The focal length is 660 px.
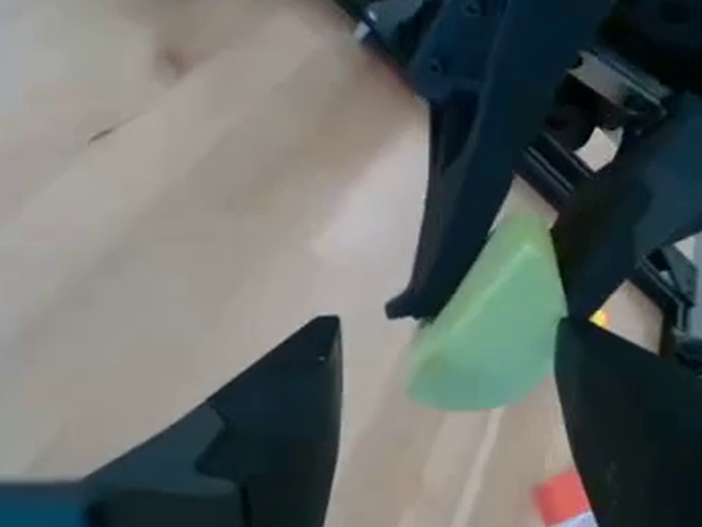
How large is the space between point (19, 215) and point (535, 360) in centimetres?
32.1

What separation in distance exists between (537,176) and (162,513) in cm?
64.2

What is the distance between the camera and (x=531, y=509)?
463 mm

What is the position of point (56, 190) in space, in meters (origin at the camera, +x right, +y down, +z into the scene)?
(-0.167, -0.041, 0.379)

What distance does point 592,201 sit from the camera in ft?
0.521

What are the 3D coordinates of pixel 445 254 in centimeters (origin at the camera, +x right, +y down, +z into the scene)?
(2.1, -0.2, 14.2)

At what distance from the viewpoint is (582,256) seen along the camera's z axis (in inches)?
5.56

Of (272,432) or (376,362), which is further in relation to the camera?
(376,362)

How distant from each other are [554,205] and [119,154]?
42.8cm

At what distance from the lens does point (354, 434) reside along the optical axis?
41.3cm

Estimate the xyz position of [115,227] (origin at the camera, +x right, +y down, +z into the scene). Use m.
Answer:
(-0.137, -0.021, 0.389)

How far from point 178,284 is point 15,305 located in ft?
0.287

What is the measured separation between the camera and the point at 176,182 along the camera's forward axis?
0.425m

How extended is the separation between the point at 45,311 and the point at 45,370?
1.27 inches

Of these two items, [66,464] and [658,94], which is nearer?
[658,94]

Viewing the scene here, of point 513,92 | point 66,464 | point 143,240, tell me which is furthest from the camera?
point 143,240

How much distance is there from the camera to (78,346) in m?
0.348

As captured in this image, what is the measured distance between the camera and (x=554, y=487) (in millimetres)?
473

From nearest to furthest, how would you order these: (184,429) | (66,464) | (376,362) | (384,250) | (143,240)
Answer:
(184,429), (66,464), (143,240), (376,362), (384,250)

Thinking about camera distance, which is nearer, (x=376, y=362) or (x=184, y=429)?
(x=184, y=429)

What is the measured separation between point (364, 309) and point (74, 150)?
0.694 feet

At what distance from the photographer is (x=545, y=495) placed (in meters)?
0.470

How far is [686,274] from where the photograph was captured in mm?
708
